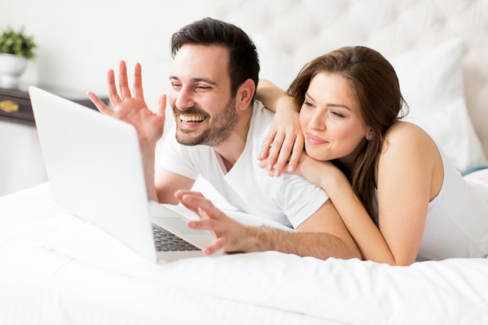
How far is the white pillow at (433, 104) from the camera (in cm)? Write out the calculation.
Endpoints: (424, 48), (461, 171)
Physical size: about 31.5 cm
Size in pixels = sqrt((461 - 424)^2 + (171 - 48)^2) = 128 px
Focal length: about 1190 px
Depth = focal length * physical size / size in pixels = 1190 * 31.5 / 128 = 292.9 cm
